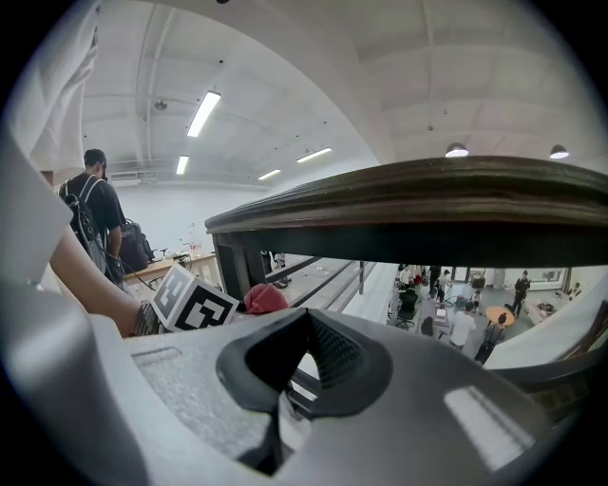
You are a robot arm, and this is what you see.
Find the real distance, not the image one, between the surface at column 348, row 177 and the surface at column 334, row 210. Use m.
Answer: 0.033
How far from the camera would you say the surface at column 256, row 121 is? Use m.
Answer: 2.923
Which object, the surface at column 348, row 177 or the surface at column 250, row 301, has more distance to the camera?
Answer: surface at column 250, row 301
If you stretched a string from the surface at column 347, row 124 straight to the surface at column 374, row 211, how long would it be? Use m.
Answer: 4.807
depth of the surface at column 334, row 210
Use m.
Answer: 0.137
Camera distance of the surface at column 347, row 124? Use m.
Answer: 3.415
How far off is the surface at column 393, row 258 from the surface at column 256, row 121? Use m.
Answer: 4.400
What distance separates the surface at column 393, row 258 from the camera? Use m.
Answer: 0.120
